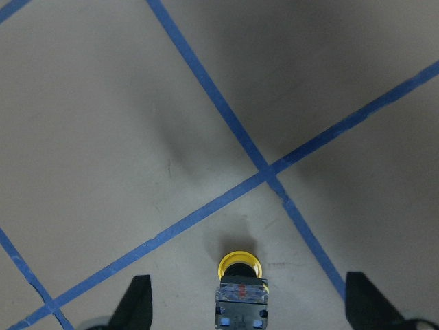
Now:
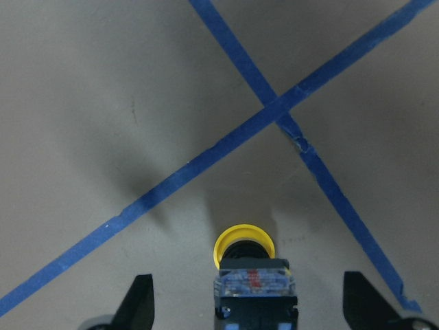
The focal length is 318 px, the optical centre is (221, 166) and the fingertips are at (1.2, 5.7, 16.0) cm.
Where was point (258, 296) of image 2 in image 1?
[242, 302]
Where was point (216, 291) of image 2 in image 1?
[217, 296]
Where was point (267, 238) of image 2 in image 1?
[256, 262]
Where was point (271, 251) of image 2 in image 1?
[259, 271]
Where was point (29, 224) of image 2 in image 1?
[91, 240]
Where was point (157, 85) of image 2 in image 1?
[186, 153]
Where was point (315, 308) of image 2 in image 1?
[290, 315]
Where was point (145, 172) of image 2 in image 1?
[174, 210]
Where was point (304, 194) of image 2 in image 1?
[285, 233]
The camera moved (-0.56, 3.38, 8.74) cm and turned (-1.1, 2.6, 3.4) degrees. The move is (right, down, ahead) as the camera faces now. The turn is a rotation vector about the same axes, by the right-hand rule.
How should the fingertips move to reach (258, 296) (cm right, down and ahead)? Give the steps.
Same point in image 1: (242, 302)
Lens distortion: small
Corrected for the turn = (242, 302) rotated by (1.1, -2.6, -3.4) degrees = (235, 293)
Parallax in x = 235 - 258 = -23 px
Pixels from centre = 235 - 221 = 14 px
Depth = (focal length × move right - pixels from centre × move ahead) / parallax = (318 × (-0.56) - 14 × 8.74) / (-23) = (-178.08 - 122.36) / (-23) = -300.44 / (-23) = 13.1 cm
Right of the camera = (x - centre x) × depth / focal length = (258 - 221) × 13.1 / 318 = 1.5 cm
Down from the camera = (y - centre y) × depth / focal length = (296 - 166) × 13.1 / 318 = 5.4 cm
Offset = (right, down, depth) - fingertips = (1.5, 5.4, 13.1) - (1.2, 5.7, 16.0) = (0.3, -0.3, -2.9) cm
Between the fingers? maybe
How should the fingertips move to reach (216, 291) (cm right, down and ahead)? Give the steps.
Same point in image 1: (217, 296)
Lens distortion: small
Corrected for the turn = (217, 296) rotated by (1.1, -2.6, -3.4) degrees = (210, 289)
Parallax in x = 210 - 216 = -6 px, too small to triangulate
Depth ≈ 14.4 cm
Right of the camera = (x - centre x) × depth / focal length = (216 - 221) × 14.4 / 318 = -0.2 cm
Down from the camera = (y - centre y) × depth / focal length = (291 - 166) × 14.4 / 318 = 5.7 cm
Offset = (right, down, depth) - fingertips = (-0.2, 5.7, 14.4) - (1.2, 5.7, 16.0) = (-1.4, 0.0, -1.6) cm
Between the fingers? yes
